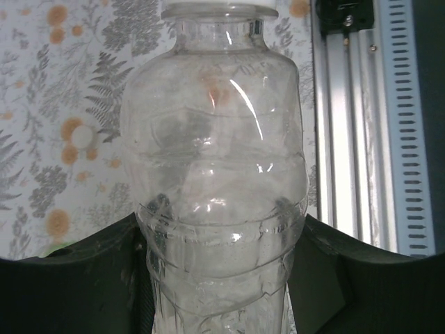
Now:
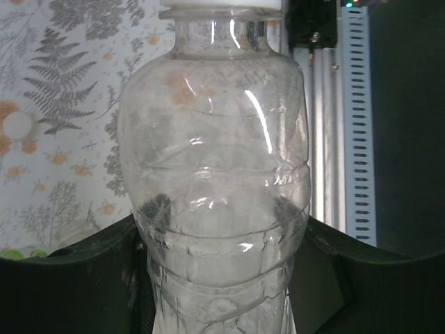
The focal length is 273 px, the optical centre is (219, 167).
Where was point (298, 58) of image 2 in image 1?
[332, 45]
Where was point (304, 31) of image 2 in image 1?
[336, 16]
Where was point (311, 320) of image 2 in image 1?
on the gripper
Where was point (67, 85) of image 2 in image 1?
[119, 99]
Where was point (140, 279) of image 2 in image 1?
on the gripper
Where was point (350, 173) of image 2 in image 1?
[397, 159]
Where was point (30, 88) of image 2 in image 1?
[90, 104]
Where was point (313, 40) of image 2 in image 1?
[347, 23]
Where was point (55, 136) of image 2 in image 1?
[111, 144]
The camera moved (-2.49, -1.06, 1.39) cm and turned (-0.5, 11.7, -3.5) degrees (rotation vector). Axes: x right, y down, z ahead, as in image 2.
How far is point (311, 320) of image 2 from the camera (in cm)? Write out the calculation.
Match in image 1: it moves with the camera, so can't triangulate
Depth ≈ 8.8 cm
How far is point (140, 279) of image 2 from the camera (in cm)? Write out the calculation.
Match in image 1: it moves with the camera, so can't triangulate
Depth ≈ 10.3 cm
